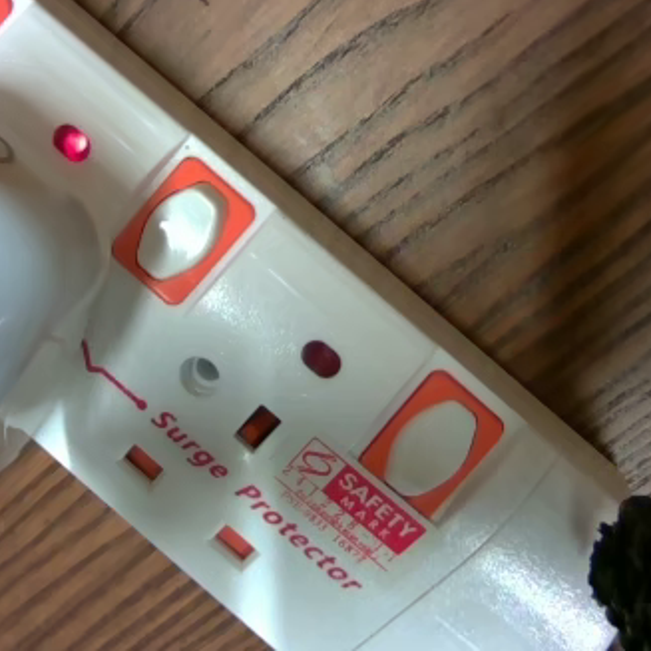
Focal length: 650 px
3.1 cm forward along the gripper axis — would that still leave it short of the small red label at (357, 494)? No
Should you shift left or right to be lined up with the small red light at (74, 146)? left
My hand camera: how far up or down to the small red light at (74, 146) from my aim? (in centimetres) 4.8 up
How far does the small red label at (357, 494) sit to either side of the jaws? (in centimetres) 1.0 to the right
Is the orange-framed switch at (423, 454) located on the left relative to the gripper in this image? No
